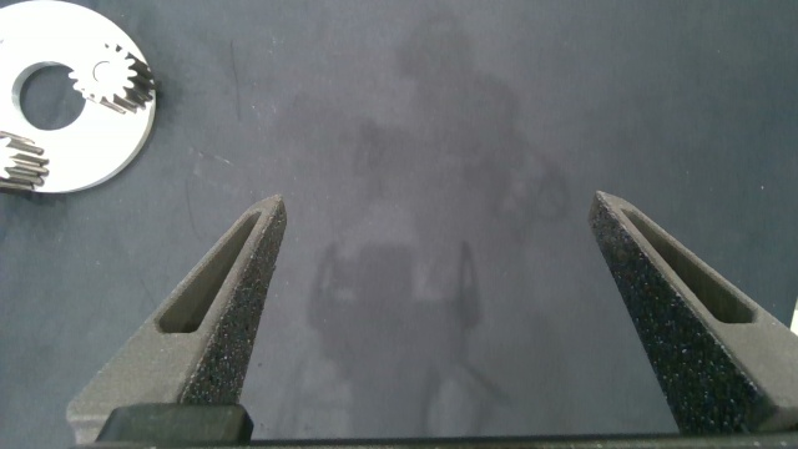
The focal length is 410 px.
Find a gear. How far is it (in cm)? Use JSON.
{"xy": [115, 82], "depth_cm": 28.9}
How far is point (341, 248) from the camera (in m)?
0.31
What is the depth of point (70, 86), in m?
0.29
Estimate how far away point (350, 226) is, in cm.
31.0
